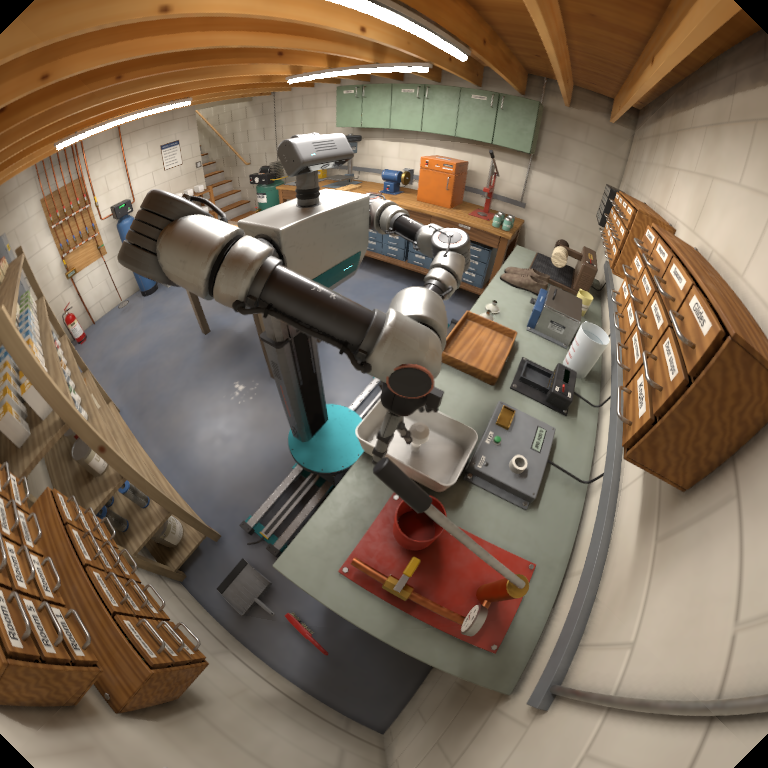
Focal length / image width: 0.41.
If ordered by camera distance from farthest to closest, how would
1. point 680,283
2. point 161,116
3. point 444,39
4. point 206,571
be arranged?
point 161,116, point 206,571, point 444,39, point 680,283

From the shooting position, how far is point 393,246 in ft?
9.668

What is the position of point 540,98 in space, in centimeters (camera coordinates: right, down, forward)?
(135.2, -246.6, 164.9)

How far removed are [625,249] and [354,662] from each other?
2.108m

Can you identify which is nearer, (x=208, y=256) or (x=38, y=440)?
(x=208, y=256)

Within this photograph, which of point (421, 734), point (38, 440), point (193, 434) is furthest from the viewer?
point (193, 434)

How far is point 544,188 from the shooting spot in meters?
2.234

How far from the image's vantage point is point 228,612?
1.157 metres

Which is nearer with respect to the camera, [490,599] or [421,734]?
[490,599]

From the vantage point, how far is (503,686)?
0.450 m

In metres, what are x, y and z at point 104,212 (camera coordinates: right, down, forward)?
(-3.219, -1.975, 2.177)

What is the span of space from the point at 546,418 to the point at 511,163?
258.5cm

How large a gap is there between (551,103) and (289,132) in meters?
3.209

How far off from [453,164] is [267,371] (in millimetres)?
2305

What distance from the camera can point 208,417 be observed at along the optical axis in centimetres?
194.9

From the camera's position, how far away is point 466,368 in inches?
42.84

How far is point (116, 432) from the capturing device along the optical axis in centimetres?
124.4

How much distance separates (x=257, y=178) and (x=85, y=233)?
2.265 m

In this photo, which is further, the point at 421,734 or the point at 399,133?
the point at 399,133

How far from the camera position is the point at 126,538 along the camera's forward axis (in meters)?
0.909

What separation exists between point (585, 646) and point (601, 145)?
3207mm

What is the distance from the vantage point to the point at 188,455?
1.739 m

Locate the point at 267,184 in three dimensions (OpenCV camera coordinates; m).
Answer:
(-1.463, -2.505, 3.188)
